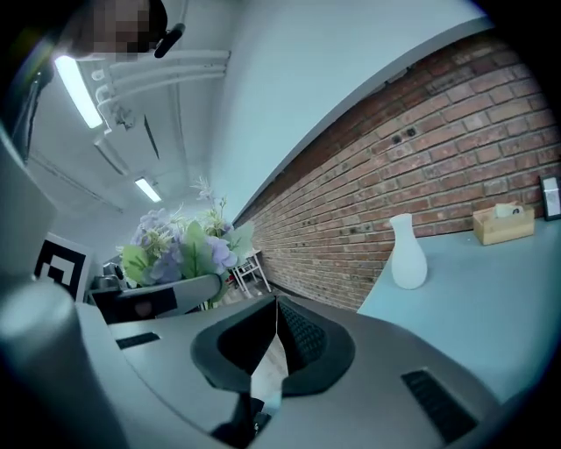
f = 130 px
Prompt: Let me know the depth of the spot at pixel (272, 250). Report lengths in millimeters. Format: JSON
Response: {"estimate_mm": 1793}

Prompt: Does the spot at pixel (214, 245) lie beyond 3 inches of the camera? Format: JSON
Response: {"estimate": true}

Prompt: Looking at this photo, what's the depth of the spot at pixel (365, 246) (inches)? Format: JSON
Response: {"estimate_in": 27}

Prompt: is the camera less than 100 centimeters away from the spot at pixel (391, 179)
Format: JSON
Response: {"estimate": true}

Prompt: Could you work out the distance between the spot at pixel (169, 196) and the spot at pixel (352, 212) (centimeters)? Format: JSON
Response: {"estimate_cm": 462}

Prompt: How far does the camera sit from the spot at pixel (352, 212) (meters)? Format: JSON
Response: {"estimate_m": 0.70}

